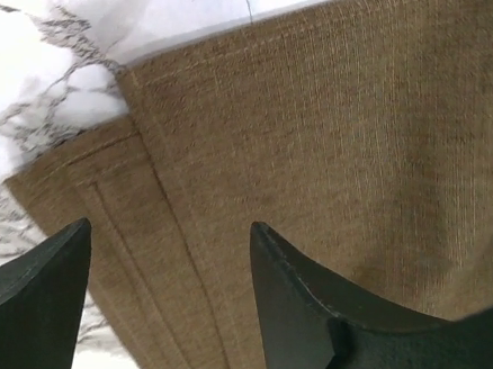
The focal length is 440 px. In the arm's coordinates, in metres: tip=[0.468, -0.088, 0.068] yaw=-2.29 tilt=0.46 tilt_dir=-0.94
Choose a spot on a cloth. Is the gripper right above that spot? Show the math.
Cloth: at (369, 123)
Spot straight below the gripper: (162, 172)
Error right in the picture ≈ 0.093 m
Error up in the picture ≈ 0.019 m
Picture right, in the arm's axes = (cos(yaw), sin(yaw)) = (cos(-2.29), sin(-2.29)) = (-0.659, -0.752)
Picture up, in the arm's axes = (-sin(yaw), cos(yaw)) = (0.752, -0.659)
Move = error right × picture right + error up × picture up = 0.093 × (-0.659, -0.752) + 0.019 × (0.752, -0.659) = (-0.047, -0.082) m
Target = tip + move = (0.468, -0.088) + (-0.047, -0.082) = (0.421, -0.170) m
Length of the move = √((-0.047)² + (-0.082)²) = 0.095 m
Lined up (within 0.02 m)? 0.095 ≥ 0.02, so no
